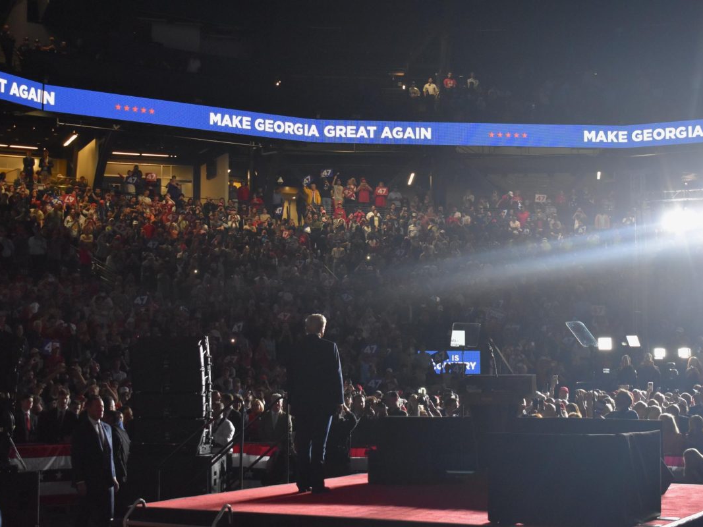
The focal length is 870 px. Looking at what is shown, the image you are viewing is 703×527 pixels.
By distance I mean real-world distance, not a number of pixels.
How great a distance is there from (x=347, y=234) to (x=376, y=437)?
18.0m

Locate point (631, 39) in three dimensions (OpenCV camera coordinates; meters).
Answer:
(12.17, -9.75, 37.91)

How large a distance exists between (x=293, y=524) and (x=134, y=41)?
29.1 m

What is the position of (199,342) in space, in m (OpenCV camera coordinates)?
(-1.81, 0.95, 10.38)

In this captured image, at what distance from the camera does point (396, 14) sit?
117 feet

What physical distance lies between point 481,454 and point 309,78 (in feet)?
97.5

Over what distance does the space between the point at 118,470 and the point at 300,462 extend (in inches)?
98.3

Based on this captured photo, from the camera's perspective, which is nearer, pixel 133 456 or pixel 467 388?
pixel 467 388

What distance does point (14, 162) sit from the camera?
34590 mm

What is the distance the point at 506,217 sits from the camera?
29.1 meters

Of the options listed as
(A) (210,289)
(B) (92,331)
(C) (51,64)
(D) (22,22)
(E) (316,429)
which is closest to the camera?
(E) (316,429)

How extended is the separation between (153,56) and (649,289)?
19.4m

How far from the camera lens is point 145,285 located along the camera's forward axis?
71.6ft

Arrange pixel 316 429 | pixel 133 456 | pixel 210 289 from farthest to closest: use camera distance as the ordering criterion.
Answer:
pixel 210 289 → pixel 133 456 → pixel 316 429

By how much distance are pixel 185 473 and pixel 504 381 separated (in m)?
3.84

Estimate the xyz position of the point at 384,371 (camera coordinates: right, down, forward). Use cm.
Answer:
(75, 247, 1996)

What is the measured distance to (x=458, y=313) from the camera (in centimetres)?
2238

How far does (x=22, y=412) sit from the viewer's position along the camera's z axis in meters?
12.6

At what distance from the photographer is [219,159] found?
3549 centimetres

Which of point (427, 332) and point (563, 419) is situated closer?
point (563, 419)

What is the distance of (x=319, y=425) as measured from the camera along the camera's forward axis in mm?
7624

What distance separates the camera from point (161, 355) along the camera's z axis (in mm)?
10400

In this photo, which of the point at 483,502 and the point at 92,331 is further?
the point at 92,331
